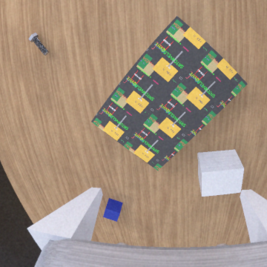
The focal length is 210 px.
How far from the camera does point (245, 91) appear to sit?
0.28m

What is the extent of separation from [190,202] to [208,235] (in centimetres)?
13.6

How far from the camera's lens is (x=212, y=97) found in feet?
0.89

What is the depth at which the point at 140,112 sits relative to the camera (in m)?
0.30

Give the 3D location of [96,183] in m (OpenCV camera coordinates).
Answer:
(-0.079, 0.102, 0.416)

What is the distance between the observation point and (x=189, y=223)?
431 mm

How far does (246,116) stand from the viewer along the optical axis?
0.30 m

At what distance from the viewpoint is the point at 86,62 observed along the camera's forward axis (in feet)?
1.01

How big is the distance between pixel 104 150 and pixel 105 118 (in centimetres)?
8.2

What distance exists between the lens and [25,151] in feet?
1.36

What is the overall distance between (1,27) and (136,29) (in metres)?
0.26

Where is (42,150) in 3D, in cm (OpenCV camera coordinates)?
(-19.0, 3.5, 40.3)

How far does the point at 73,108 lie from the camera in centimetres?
34.8

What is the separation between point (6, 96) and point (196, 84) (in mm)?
358
